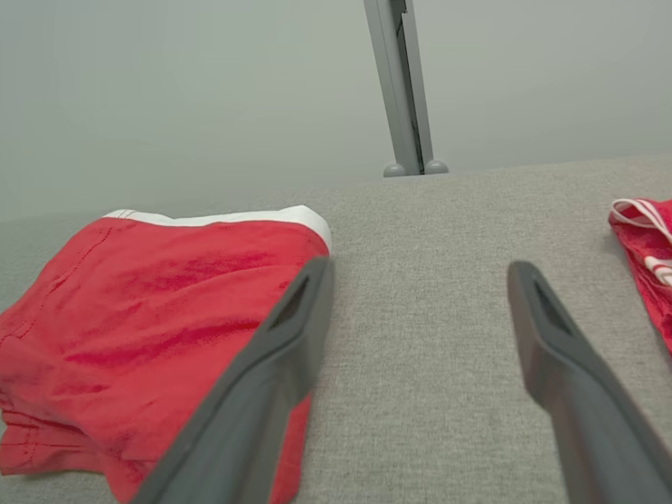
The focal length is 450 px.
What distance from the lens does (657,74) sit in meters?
0.528

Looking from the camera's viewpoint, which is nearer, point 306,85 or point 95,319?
point 95,319

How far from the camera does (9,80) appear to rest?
2.789ft

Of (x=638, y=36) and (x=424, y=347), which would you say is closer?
(x=424, y=347)

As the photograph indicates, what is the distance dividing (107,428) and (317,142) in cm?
60.5

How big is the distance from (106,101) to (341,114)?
1.330 ft

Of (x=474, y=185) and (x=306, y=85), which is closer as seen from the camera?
(x=474, y=185)

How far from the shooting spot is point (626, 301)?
22.1cm

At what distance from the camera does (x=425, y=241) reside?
1.045 feet

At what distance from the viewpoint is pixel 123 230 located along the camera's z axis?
30.5 centimetres

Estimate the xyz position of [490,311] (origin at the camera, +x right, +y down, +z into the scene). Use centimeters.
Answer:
(8.8, 3.4, 24.3)

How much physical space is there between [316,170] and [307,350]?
2.336 ft

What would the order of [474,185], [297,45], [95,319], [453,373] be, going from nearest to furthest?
[453,373], [95,319], [474,185], [297,45]

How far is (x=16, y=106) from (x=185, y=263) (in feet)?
2.686

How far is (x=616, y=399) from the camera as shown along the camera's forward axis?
0.063 metres

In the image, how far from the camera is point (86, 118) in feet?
2.804

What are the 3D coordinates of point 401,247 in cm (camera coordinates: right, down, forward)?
(4.7, -0.4, 31.8)

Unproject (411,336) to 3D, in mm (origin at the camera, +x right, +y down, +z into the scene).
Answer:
(42, 47, 245)

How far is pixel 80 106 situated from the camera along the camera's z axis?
2.760 feet

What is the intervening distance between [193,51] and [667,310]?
28.59 inches

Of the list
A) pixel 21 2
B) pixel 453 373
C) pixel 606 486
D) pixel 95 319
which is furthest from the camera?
pixel 21 2

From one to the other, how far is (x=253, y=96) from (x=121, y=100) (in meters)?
0.237

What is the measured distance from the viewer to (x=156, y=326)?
0.808 feet
